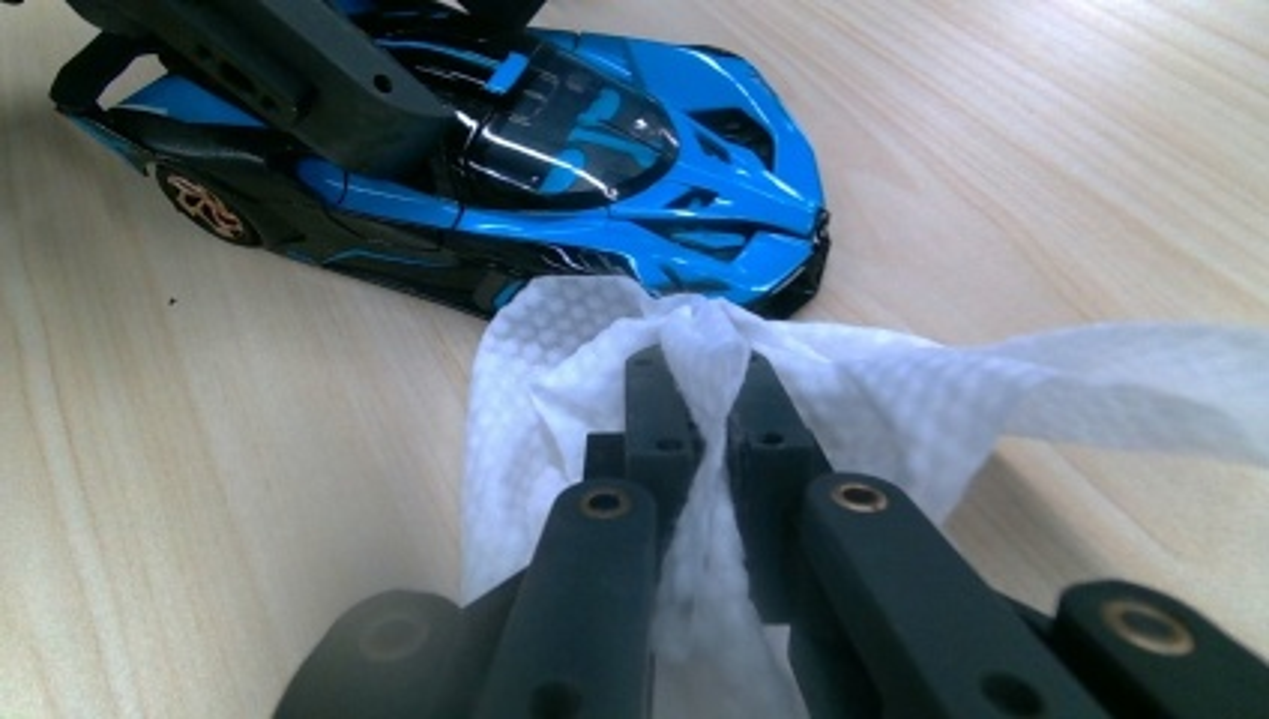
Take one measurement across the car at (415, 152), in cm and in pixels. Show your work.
Actual size ≈ 14.6 cm
Edges: (56, 95), (828, 218)
Size in the image = √((828 - 56)² + (218 - 95)²) = 782 px
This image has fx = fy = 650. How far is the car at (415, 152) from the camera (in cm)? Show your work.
Distance = focal length · actual size / size in the image = 650 · 14.6 / 782 = 12.1 cm
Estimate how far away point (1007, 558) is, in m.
0.10
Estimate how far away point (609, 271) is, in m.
0.10
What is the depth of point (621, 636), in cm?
4.8
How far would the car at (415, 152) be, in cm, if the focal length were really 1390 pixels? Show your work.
Distance = focal length · actual size / size in the image = 1390 · 14.6 / 782 = 26.0 cm
